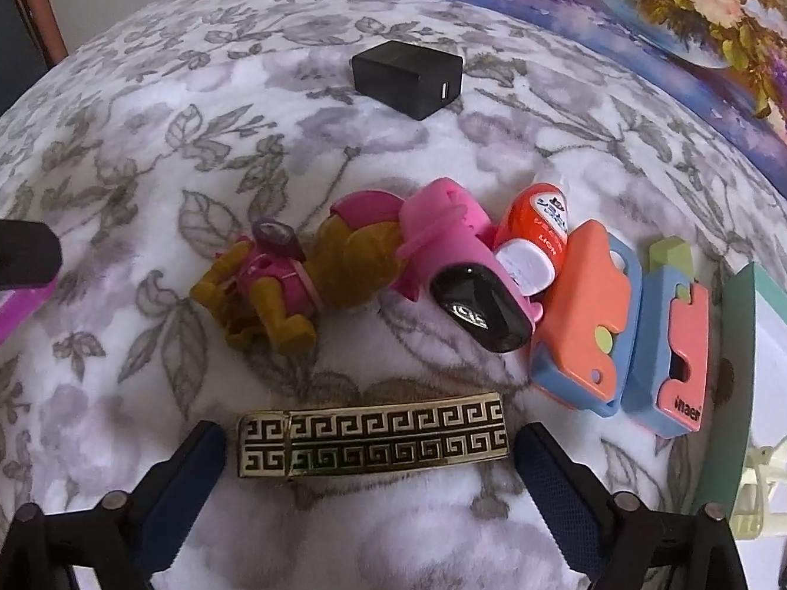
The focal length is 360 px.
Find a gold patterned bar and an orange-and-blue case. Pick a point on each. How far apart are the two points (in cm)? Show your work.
Gold patterned bar: at (371, 444), depth ≈ 10.7 cm
Orange-and-blue case: at (587, 318), depth ≈ 10.5 cm
Offset across the image ≈ 8.2 cm
Depth offset = 10.7 - 10.5 = 0.2 cm
Total distance = √(offset across the image² + depth offset²) = √(8.2² + 0.2²) = 8.2 cm
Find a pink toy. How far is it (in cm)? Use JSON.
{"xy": [453, 247], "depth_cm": 7.9}
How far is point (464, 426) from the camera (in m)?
0.109
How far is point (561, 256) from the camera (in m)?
0.110
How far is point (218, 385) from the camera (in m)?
0.120
